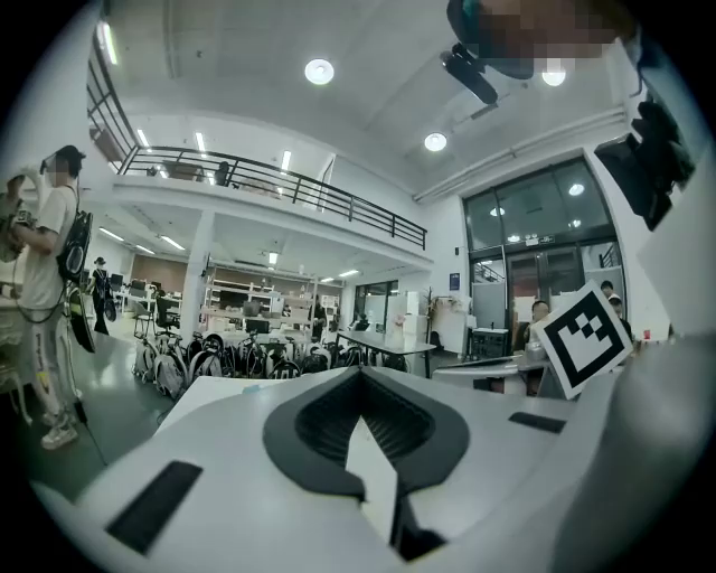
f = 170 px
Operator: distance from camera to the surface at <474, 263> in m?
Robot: 3.93
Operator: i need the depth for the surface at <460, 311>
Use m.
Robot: 3.77
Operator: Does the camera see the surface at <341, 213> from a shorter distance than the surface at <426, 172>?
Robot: yes
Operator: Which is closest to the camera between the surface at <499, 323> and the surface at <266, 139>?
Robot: surface at <499, 323>
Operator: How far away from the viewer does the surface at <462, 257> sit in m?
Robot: 3.94
